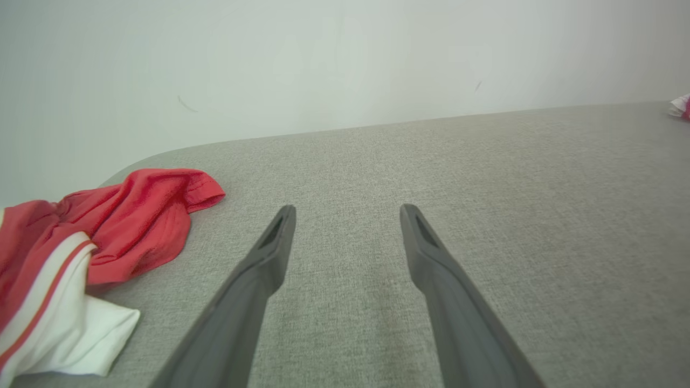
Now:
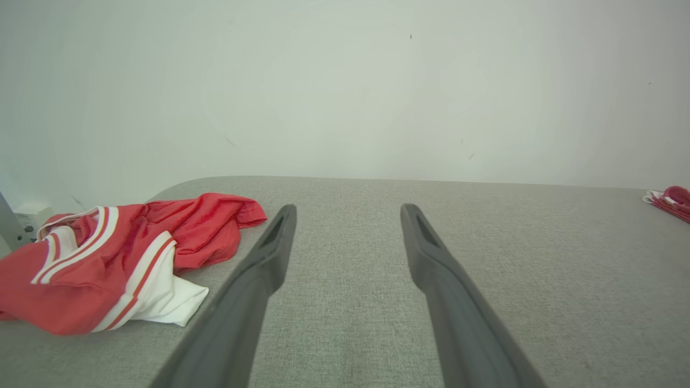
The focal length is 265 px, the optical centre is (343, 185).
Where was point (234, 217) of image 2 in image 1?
[179, 199]
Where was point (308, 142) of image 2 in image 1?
[280, 94]
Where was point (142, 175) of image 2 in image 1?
[97, 163]
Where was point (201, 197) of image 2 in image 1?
[130, 177]
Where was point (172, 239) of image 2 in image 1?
[88, 243]
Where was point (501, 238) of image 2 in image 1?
[546, 178]
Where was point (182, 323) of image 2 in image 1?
[101, 372]
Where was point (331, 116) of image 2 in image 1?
[303, 55]
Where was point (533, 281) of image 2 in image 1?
[606, 231]
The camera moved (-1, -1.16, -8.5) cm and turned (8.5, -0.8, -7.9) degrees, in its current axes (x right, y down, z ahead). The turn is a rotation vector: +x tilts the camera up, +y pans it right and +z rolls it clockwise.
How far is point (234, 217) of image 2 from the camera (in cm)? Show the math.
Same point in image 1: (179, 199)
Lens distortion: small
With the camera's turn undone = (179, 199) rotated by (-8.5, 0.8, 7.9) degrees = (179, 216)
Shift in x = 179 - 234 = -55 px
Pixels from centre = 179 - 343 = -164 px
Depth = (focal length * move right - pixels from centre * move ahead) / shift = (265 * (-1) - (-164) * (-8.5)) / (-55) = (-265 - 1394) / (-55) = -1659 / (-55) = 30.2 cm
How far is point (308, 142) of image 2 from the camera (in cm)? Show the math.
Same point in image 1: (280, 94)
Lens distortion: small
With the camera's turn undone = (280, 94) rotated by (-8.5, 0.8, 7.9) degrees = (296, 129)
Shift in y = 129 - 142 = -13 px
Pixels from centre = 129 - 185 = -56 px
Depth = (focal length * move down - pixels from centre * move ahead) / shift = (265 * (-1.16) - (-56) * (-8.5)) / (-13) = (-307.4 - 476) / (-13) = -783.4 / (-13) = 60.3 cm
